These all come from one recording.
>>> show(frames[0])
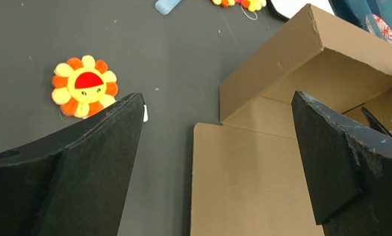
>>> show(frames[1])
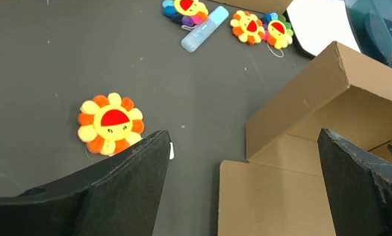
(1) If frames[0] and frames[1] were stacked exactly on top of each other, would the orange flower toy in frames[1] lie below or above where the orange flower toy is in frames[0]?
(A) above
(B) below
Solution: B
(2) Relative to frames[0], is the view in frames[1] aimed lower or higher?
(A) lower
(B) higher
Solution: B
